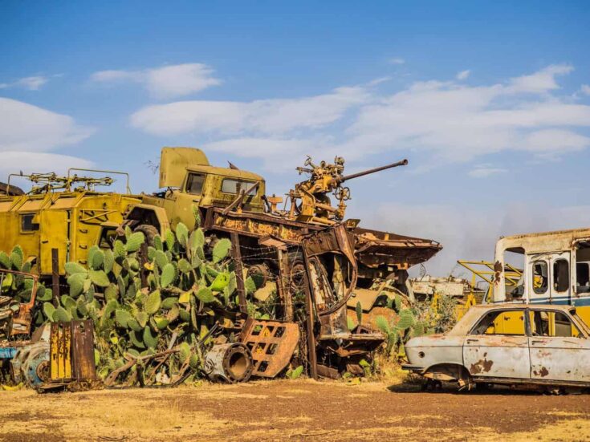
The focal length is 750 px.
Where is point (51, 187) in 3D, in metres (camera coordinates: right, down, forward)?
(-6.52, -0.90, 20.12)

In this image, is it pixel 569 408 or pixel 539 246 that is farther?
pixel 539 246

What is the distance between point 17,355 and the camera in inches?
527

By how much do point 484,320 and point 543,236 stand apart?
267cm

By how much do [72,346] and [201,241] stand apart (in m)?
3.97

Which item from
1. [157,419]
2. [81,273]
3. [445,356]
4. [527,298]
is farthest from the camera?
[81,273]

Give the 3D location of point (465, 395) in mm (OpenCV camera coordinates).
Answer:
(2433, 2490, 10680)

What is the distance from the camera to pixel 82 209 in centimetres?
1873

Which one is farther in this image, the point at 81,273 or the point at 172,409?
the point at 81,273

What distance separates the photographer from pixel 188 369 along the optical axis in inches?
537

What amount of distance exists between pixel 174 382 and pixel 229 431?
5.08m

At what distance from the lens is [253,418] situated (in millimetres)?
9164

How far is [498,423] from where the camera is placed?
831 cm

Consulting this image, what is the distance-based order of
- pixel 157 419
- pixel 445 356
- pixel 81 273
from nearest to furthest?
pixel 157 419 → pixel 445 356 → pixel 81 273

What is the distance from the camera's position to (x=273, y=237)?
15.1 m

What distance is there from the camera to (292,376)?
1369 centimetres

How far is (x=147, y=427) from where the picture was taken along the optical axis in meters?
8.50

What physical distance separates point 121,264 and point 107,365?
2.92m

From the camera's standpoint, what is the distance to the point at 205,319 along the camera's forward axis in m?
14.9

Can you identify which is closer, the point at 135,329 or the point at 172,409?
the point at 172,409

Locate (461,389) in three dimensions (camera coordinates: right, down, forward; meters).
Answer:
(2.43, 2.47, 10.98)

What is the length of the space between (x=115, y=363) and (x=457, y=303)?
850 cm

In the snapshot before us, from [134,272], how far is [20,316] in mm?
2483
